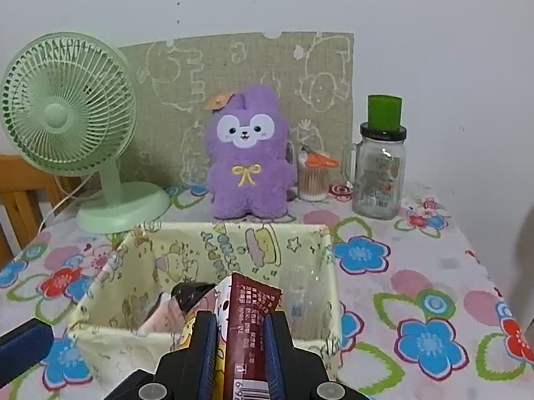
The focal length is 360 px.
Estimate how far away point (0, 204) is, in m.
0.776
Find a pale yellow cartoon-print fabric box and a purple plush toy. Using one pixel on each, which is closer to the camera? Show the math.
Pale yellow cartoon-print fabric box: pixel (292, 257), depth ≈ 35.0 cm
Purple plush toy: pixel (252, 176), depth ≈ 53.7 cm
Comparison: 35.0 < 53.7
Closer to the camera: pale yellow cartoon-print fabric box
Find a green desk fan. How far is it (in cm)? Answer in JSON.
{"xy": [67, 110], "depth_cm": 41.6}
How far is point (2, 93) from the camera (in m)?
0.408
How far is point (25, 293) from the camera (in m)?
0.432
